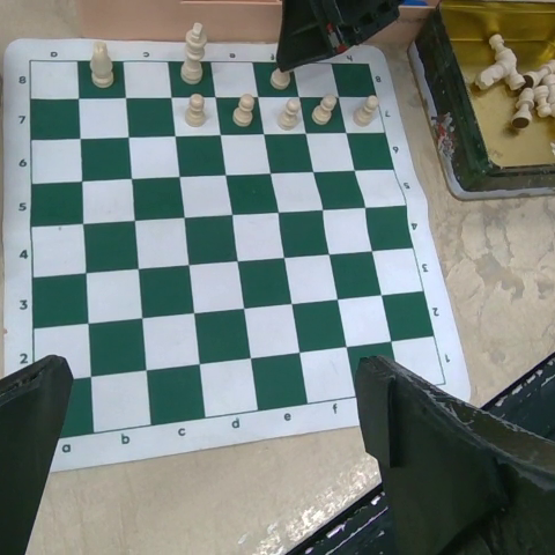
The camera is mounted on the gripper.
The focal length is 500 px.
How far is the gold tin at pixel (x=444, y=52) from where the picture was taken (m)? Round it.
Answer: 0.42
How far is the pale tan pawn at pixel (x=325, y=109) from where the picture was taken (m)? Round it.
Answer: 0.41
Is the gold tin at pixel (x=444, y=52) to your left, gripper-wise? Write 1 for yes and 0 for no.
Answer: 0
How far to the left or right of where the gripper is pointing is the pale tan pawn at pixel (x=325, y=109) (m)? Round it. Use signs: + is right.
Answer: 0.07
